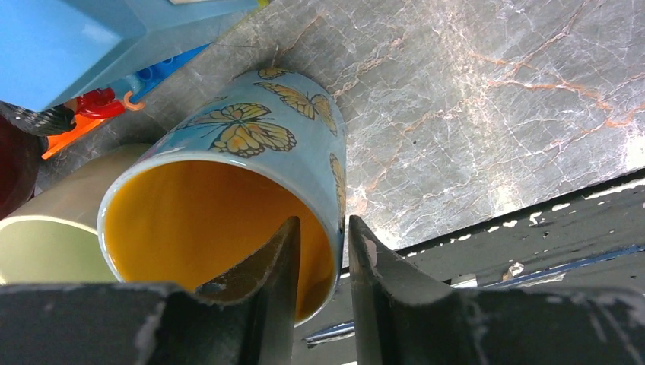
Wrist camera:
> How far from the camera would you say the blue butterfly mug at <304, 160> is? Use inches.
4
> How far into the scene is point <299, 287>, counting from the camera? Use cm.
13
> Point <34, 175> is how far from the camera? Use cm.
21
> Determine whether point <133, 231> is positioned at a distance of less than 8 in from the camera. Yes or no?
yes
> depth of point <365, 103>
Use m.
0.20
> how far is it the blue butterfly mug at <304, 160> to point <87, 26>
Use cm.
7
